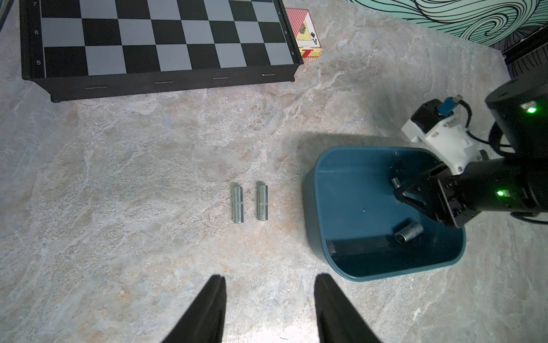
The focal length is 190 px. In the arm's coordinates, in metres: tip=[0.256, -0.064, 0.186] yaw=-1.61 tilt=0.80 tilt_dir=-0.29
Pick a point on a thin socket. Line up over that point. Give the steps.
Thin socket: pixel (261, 188)
Spot straight below the gripper: (238, 254)
Error right in the image: about 0.028 m
Error up in the image: about 0.084 m
Image right, in the arm's axes = (cos(yaw), sin(yaw)) = (cos(-1.61), sin(-1.61)) = (-0.039, -0.999)
Image up, in the arm's axes = (-sin(yaw), cos(yaw)) = (0.999, -0.039)
Move = error right * image right + error up * image up = 0.028 * (-0.039, -0.999) + 0.084 * (0.999, -0.039) = (0.083, -0.031) m
New position = tip + move = (0.256, -0.064) + (0.083, -0.031) = (0.339, -0.095) m
Distance to move = sqrt(0.083^2 + (-0.031)^2) = 0.089 m
Lined up to begin with (within 0.02 m)? 0.089 >= 0.02, so no
